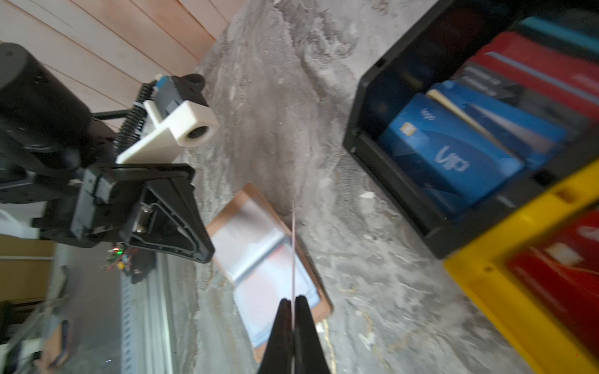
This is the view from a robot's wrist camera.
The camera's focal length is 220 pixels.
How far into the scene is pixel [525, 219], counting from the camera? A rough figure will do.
about 10 cm
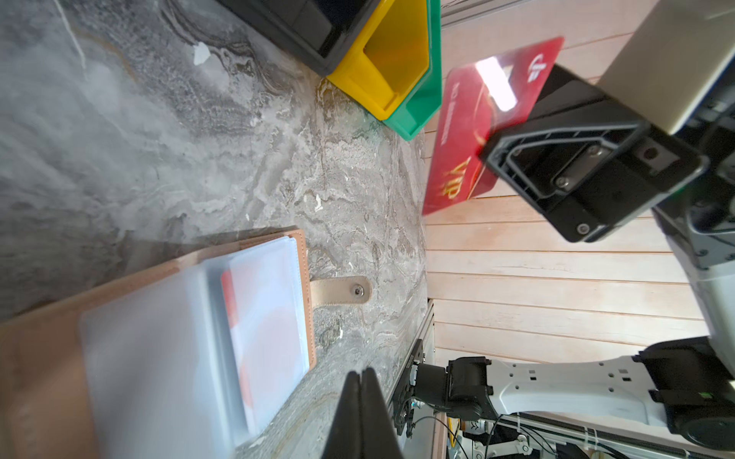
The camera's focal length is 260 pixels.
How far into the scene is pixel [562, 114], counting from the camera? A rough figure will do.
about 14 cm
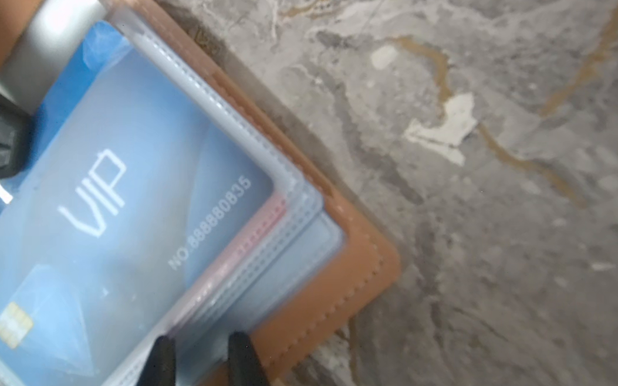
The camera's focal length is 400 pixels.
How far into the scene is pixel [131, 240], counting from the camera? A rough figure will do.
about 9 cm
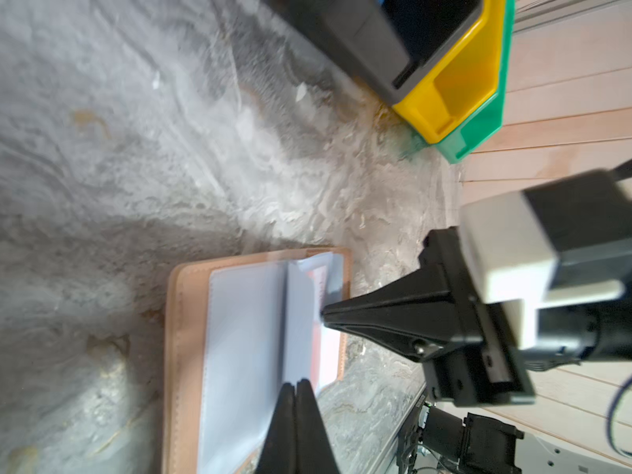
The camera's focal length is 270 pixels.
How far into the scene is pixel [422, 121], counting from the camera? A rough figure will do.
about 25 cm
